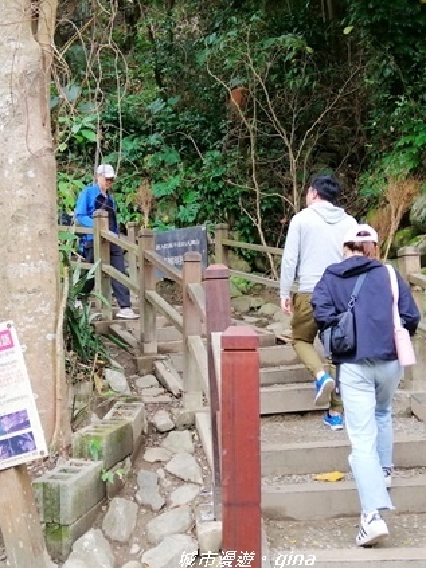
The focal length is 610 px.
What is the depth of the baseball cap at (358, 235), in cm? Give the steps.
Edge pixels: (344, 236), (378, 236)
Real span ≈ 17.3 cm
Span in pixels = 378 − 344 = 34 px
Distance from the camera = focal length × real span ÷ span in pixels = 610 × 17.3 ÷ 34 = 310.4 cm
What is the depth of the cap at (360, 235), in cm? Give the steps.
Edge pixels: (344, 236), (378, 237)
Real span ≈ 17.5 cm
Span in pixels = √((378 − 344)² + (237 − 236)²) = 34 px
Distance from the camera = focal length × real span ÷ span in pixels = 610 × 17.5 ÷ 34 = 314.0 cm
